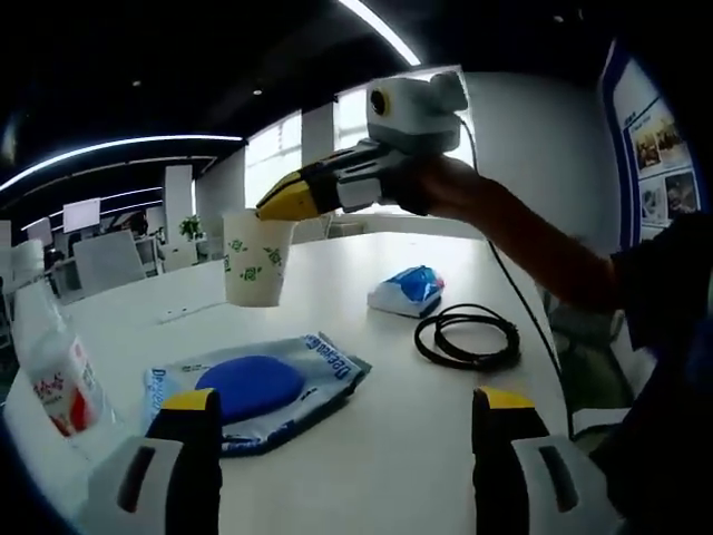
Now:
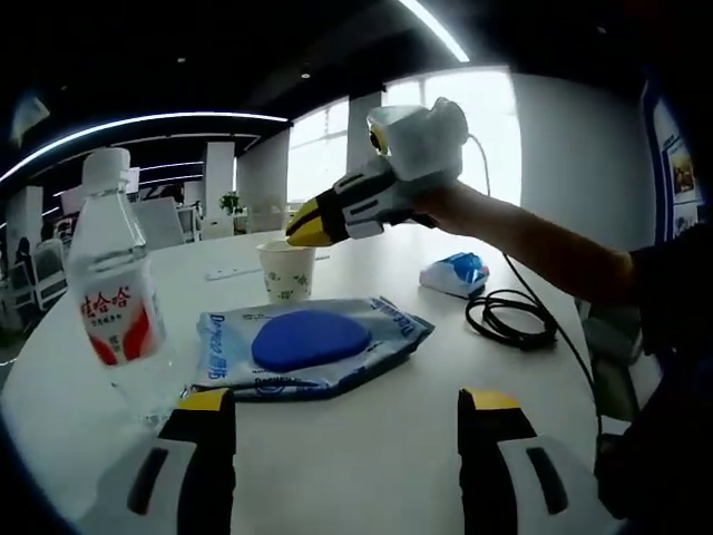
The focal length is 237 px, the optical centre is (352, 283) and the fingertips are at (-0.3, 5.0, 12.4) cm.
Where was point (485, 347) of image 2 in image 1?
[436, 375]
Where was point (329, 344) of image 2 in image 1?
[263, 394]
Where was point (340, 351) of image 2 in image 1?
[272, 401]
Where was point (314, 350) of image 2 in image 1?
[248, 401]
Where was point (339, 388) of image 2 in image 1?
[269, 444]
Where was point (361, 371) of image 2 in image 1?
[290, 425]
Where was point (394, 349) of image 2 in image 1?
[327, 397]
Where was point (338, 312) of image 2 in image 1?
[274, 356]
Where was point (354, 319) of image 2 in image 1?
[290, 363]
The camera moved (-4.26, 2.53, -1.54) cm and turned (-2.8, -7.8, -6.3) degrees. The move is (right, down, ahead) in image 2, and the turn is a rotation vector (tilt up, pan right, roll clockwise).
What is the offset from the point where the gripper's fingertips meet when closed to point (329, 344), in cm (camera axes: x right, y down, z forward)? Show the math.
Match in image 1: (263, 394)
Lens distortion: too large to triangulate
Depth by eye: about 20.5 cm
Right of the camera: about -2.0 cm
Down from the camera: about 5.5 cm
Offset = (right, down, depth) - fingertips = (-2.0, 5.5, 20.5) - (-0.3, 5.0, 12.4) = (-1.7, 0.5, 8.1) cm
Between the fingers? no
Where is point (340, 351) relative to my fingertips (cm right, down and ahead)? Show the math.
Match in image 1: (272, 401)
Lens distortion: too large to triangulate
Depth by eye: about 20.0 cm
Right of the camera: about -1.0 cm
Down from the camera: about 6.0 cm
Offset = (right, down, depth) - fingertips = (-1.0, 6.0, 20.0) - (-0.3, 5.0, 12.4) = (-0.7, 1.0, 7.6) cm
Between the fingers? no
